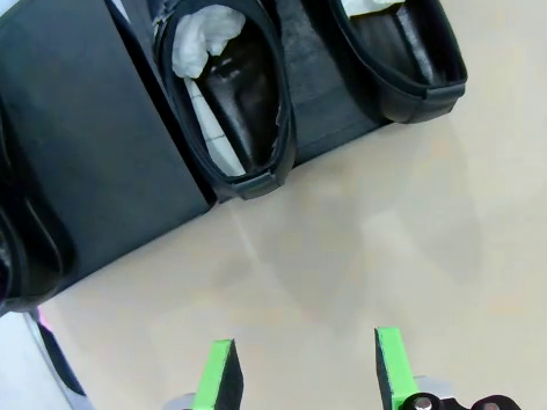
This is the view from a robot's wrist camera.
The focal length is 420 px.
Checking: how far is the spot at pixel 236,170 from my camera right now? 291 millimetres.
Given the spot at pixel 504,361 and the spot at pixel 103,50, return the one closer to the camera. The spot at pixel 103,50.
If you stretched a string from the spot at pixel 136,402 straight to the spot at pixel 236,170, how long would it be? 290 millimetres.
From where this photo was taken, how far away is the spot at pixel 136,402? 406 millimetres.
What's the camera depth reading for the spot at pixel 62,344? 415 millimetres.
